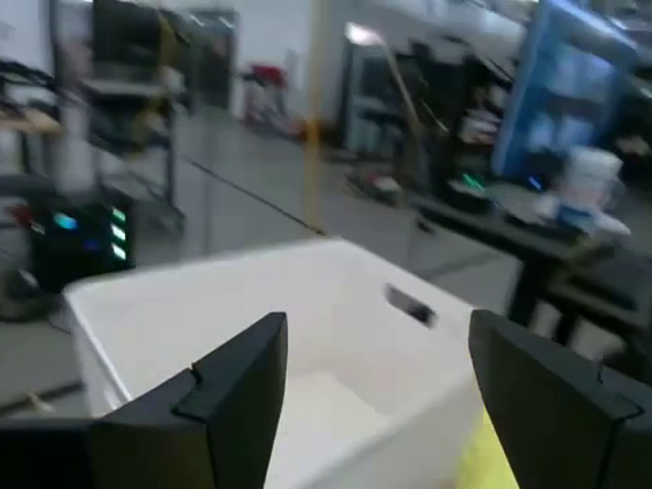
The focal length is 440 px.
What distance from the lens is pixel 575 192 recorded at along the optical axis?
3.832ft

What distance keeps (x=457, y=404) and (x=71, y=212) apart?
2.477m

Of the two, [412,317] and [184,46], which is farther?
[184,46]

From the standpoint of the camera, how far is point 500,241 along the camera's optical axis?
1134 mm

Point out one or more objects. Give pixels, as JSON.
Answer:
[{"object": "white bin", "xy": [291, 319]}]

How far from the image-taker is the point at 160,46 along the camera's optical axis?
9.376 ft

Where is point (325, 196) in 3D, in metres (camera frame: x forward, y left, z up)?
(4.883, 0.004, 0.532)

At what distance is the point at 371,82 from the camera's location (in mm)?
5128

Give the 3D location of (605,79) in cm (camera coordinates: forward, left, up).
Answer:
(127.0, -82.2, 48.6)

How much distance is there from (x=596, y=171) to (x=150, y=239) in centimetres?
286.2

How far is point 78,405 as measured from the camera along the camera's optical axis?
66.52 inches

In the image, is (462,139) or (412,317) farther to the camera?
(462,139)

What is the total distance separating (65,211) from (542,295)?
231.8 centimetres

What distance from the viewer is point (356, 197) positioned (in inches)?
197.29

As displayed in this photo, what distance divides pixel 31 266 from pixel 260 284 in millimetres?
2318

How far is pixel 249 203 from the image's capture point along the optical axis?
14.089 feet

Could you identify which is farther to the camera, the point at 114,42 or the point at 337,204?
the point at 337,204

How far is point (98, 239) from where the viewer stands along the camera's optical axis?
250.9 centimetres
